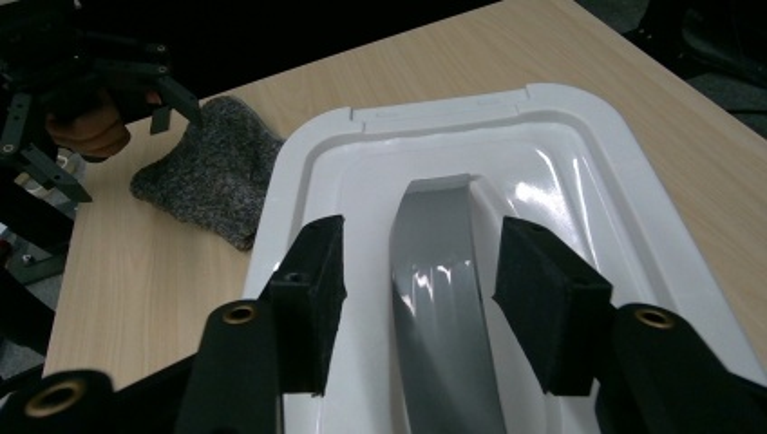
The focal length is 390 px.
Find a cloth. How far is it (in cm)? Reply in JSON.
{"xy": [207, 183], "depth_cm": 33.6}
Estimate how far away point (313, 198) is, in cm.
20.7
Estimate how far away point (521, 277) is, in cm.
9.0
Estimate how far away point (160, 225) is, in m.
0.369
